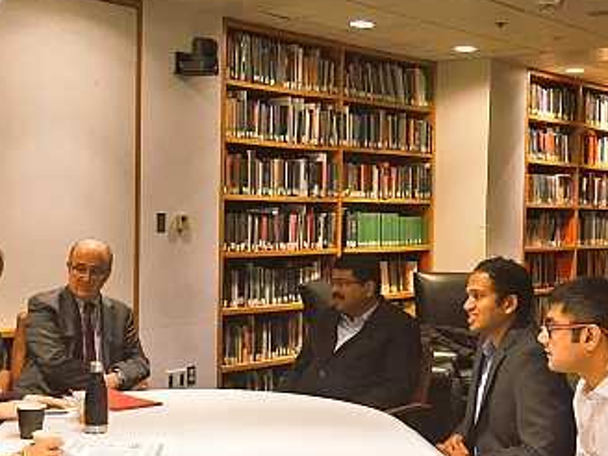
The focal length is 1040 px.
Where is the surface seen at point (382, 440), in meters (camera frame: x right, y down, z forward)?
(0.23, 0.62, 3.03)

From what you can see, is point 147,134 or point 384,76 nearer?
point 147,134

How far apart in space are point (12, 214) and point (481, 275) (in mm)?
2591

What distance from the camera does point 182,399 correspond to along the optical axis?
354cm

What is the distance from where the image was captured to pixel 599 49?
745 cm

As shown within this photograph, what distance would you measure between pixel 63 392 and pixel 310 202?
3.26 metres

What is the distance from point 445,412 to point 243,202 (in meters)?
2.24

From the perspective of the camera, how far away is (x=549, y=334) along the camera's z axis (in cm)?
292

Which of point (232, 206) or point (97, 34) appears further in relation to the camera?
point (232, 206)

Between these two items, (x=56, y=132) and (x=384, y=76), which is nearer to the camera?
(x=56, y=132)

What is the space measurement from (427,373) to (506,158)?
4.12 metres

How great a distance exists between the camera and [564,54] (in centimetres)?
773

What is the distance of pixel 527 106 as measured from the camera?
8.47 metres

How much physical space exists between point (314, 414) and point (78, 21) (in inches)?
114

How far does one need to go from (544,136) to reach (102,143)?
4479 millimetres

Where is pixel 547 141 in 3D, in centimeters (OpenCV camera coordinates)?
(204, -72, 885)

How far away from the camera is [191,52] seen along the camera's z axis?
19.7 ft

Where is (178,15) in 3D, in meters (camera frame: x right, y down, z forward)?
(-0.72, -1.22, 5.95)

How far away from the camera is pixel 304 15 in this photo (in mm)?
6392

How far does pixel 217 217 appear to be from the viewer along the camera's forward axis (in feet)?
20.7

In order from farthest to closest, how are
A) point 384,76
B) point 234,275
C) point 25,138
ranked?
1. point 384,76
2. point 234,275
3. point 25,138

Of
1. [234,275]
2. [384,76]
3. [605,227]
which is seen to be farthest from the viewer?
[605,227]

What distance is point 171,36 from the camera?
19.5 ft
